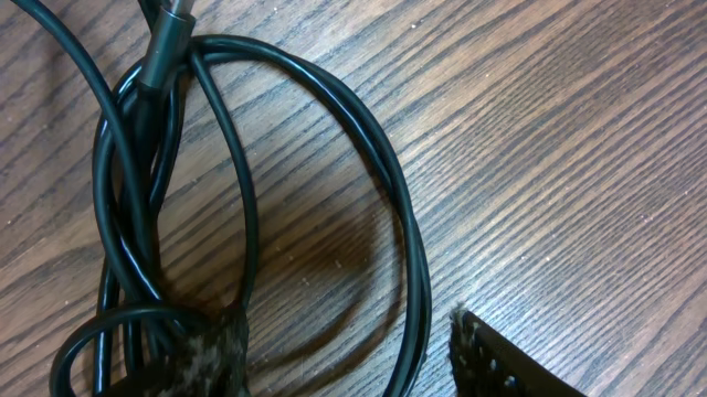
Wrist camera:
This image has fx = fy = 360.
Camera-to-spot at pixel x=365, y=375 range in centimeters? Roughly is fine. 13 centimeters.
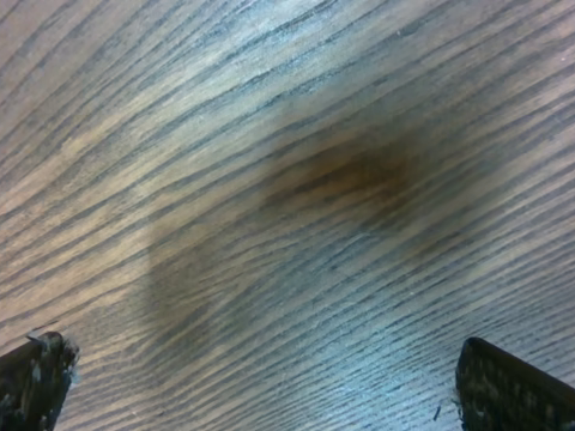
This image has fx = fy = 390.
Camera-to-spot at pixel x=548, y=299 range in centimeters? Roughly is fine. 13 centimeters.
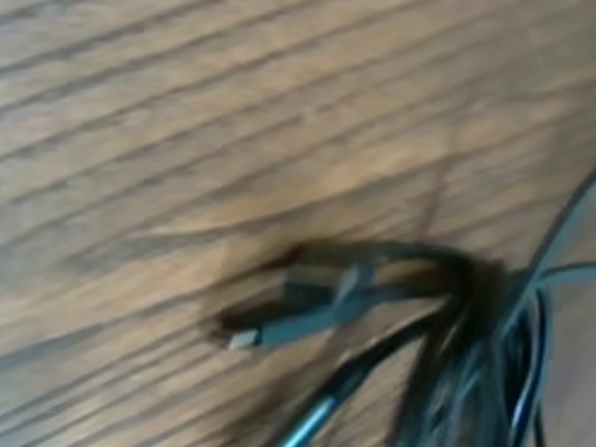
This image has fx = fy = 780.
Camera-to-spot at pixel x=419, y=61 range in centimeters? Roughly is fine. 20 centimeters.
